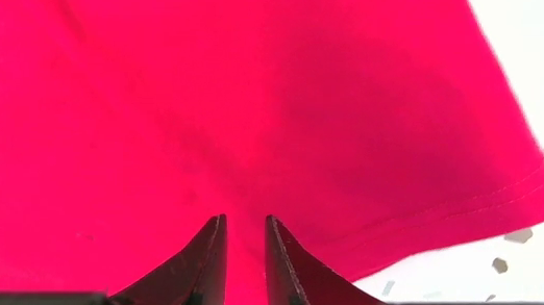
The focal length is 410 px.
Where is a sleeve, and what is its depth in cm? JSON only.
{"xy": [404, 153], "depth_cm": 15.9}
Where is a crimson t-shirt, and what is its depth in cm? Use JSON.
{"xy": [122, 80], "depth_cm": 15.6}
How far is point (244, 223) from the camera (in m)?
0.19
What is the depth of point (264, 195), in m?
0.18
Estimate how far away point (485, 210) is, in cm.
16.2
